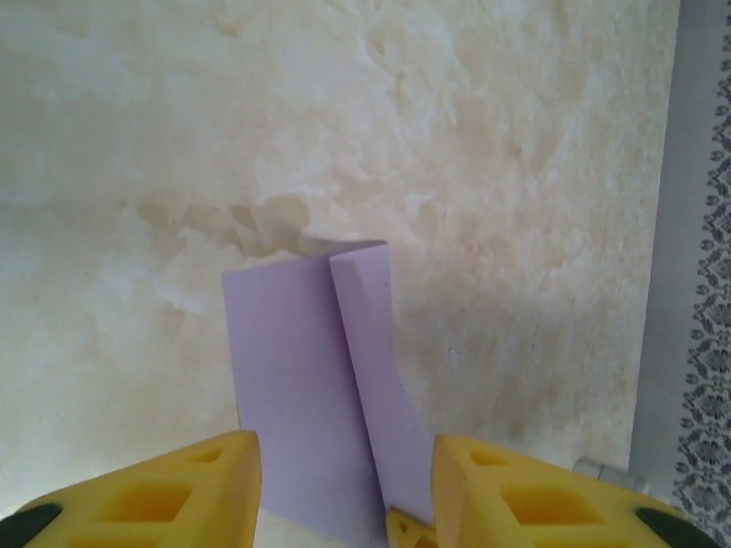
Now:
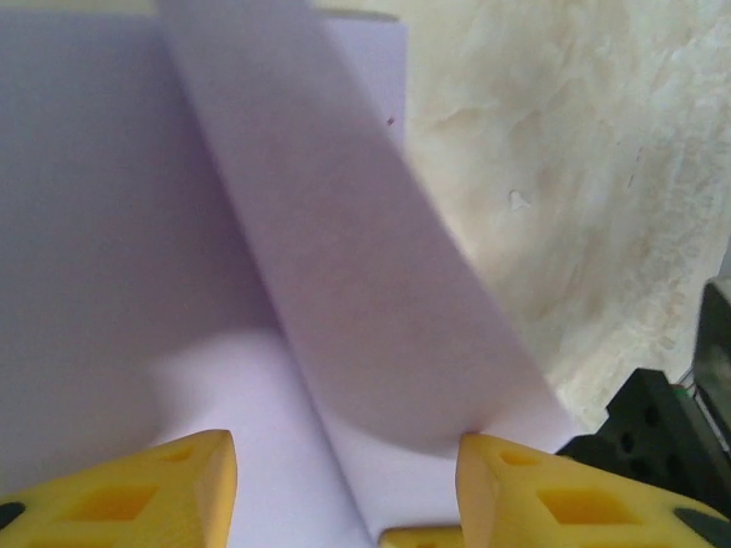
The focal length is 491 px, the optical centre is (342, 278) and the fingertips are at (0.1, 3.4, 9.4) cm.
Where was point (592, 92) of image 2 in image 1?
[496, 296]
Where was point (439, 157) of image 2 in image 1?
[410, 329]
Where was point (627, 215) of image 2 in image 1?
[533, 370]
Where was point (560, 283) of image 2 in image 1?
[486, 410]
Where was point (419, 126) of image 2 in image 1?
[400, 314]
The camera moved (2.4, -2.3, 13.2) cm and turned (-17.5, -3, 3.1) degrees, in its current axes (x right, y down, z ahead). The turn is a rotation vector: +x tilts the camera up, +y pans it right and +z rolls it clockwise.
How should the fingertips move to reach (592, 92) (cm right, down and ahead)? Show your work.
In image 1: (496, 296)
Lens distortion: small
With the camera's turn undone = (496, 296) rotated by (17.5, 3, -3.1) degrees = (528, 132)
Disparity in x = 528 − 592 = -64 px
Pixels from centre = 528 − 342 = 186 px
Depth = (focal length × move right − pixels from centre × move ahead) ÷ disparity = (491 × 2.4 − 186 × 13.2) ÷ (-64) = (1178.4 − 2455.2) ÷ (-64) = -1276.8 ÷ (-64) = 19.9 cm
Right of the camera ≈ 10.2 cm
Down from the camera ≈ -7.7 cm
Offset = (right, down, depth) − fingertips = (10.2, -7.7, 19.9) − (0.1, 3.4, 9.4) = (10.1, -11.1, 10.5) cm
Between the fingers? no
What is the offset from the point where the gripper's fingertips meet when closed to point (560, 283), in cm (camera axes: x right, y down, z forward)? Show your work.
In image 1: (486, 410)
Lens distortion: small
With the camera's turn undone = (486, 410) rotated by (17.5, 3, -3.1) degrees = (512, 249)
Disparity in x = 512 − 560 = -48 px
Pixels from centre = 512 − 342 = 170 px
Depth = (focal length × move right − pixels from centre × move ahead) ÷ disparity = (491 × 2.4 − 170 × 13.2) ÷ (-48) = (1178.4 − 2244) ÷ (-48) = -1065.6 ÷ (-48) = 22.2 cm
Right of the camera = (x − centre x) × depth ÷ focal length = (560 − 342) × 22.2 ÷ 491 = 9.9 cm
Down from the camera = (y − centre y) × depth ÷ focal length = (283 − 278) × 22.2 ÷ 491 = 0.2 cm
Offset = (right, down, depth) − fingertips = (9.9, 0.2, 22.2) − (0.1, 3.4, 9.4) = (9.8, -3.2, 12.8) cm
Between the fingers? no
